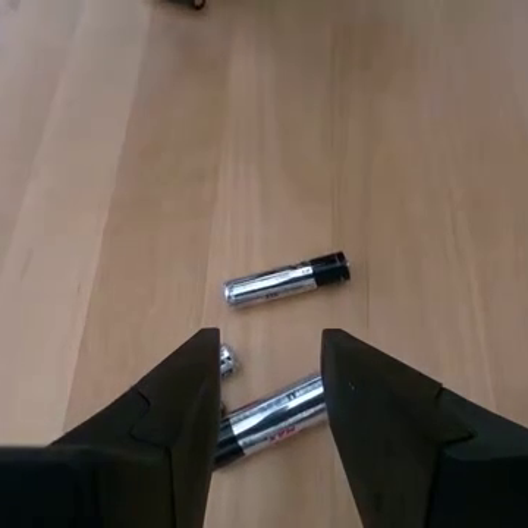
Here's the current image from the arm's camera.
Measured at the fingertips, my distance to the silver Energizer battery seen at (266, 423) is 1.7 inches.
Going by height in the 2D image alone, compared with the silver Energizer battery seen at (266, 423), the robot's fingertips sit higher.
